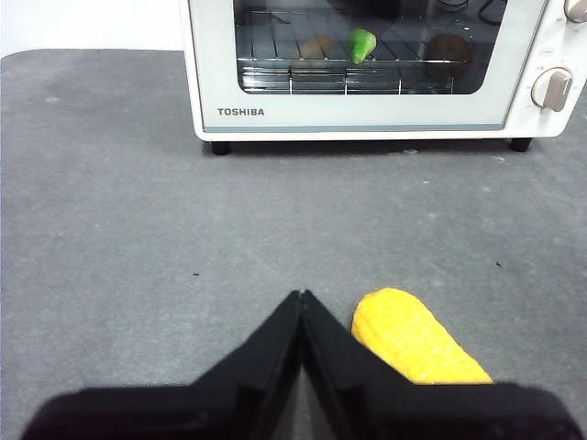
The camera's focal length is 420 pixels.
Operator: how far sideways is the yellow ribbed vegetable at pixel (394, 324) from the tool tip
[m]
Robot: Right by 0.046 m
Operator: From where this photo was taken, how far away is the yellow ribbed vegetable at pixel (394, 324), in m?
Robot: 0.207 m
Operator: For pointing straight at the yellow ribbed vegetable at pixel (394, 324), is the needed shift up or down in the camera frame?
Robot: Down
